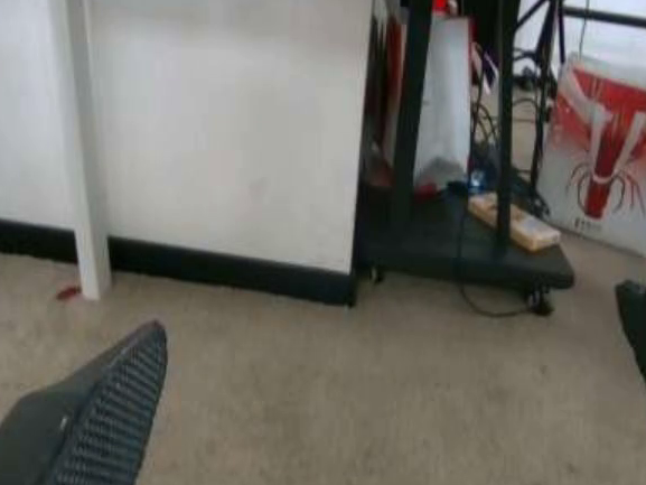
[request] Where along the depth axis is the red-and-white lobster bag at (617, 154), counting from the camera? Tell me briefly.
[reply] Measured from the camera, the red-and-white lobster bag at (617, 154) is 122.3 cm away.
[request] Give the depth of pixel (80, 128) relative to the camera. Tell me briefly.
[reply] The distance between the lens and pixel (80, 128) is 80.8 cm.
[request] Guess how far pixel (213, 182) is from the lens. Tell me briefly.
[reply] The depth of pixel (213, 182) is 91.2 cm.
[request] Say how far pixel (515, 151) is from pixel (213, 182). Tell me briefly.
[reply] Pixel (515, 151) and pixel (213, 182) sit about 104.8 cm from each other.
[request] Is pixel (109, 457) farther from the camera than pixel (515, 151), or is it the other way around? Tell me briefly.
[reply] Between pixel (515, 151) and pixel (109, 457), the one that lies farther from the camera is pixel (515, 151).
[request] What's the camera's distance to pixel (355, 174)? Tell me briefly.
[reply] In camera coordinates, pixel (355, 174) has a depth of 88.5 cm.
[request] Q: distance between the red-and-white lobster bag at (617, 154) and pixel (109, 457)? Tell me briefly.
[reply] Measured point to point, the red-and-white lobster bag at (617, 154) and pixel (109, 457) are 135.0 cm apart.
